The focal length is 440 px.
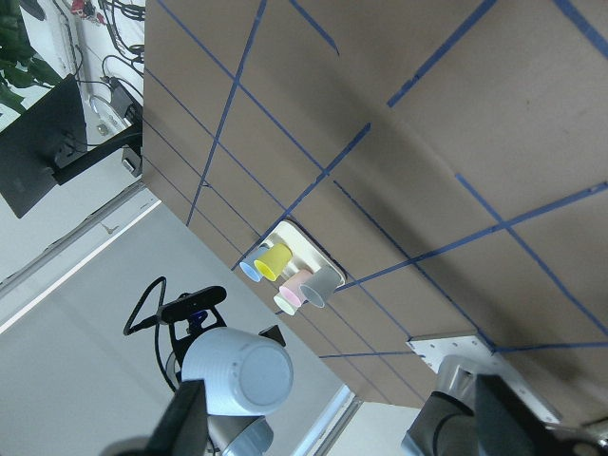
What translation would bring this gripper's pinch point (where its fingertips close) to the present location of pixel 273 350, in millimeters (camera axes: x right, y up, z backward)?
(-38, -39, -191)

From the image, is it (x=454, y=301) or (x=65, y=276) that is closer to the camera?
(x=454, y=301)

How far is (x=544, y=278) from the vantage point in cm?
64.9

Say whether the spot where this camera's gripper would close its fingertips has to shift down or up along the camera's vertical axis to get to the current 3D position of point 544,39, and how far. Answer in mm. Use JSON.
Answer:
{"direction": "up", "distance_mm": 245}

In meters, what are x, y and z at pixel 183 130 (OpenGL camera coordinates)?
(-0.314, 0.251, -1.137)

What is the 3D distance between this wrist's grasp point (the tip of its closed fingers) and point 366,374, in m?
1.380

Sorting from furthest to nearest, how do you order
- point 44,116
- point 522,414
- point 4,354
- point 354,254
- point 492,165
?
point 4,354 > point 44,116 > point 354,254 > point 492,165 > point 522,414

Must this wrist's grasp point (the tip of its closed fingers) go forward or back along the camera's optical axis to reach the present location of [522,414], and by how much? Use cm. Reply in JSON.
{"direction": "back", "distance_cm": 4.3}

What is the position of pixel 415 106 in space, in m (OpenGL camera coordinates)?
(0.148, 0.164, -0.598)

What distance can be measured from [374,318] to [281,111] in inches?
23.28

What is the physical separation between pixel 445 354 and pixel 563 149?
2.043 ft

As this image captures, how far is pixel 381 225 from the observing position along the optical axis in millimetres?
835

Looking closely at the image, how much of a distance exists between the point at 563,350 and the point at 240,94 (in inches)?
28.69

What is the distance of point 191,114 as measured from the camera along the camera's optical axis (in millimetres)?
1049

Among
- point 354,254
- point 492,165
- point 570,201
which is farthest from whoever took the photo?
point 354,254

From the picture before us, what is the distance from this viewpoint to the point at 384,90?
0.614 metres

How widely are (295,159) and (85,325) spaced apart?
2132 millimetres

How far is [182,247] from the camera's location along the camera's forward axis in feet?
9.181

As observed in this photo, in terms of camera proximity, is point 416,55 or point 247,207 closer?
point 416,55

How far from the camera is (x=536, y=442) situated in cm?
10.9

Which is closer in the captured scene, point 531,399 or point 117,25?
point 531,399

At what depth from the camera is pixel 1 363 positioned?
2.302 metres

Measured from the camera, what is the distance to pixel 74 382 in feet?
7.779

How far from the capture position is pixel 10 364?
231.3 cm

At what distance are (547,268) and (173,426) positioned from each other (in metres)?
0.642

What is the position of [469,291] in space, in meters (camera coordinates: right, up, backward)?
(0.292, -0.113, -0.790)

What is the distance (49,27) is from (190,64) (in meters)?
0.879
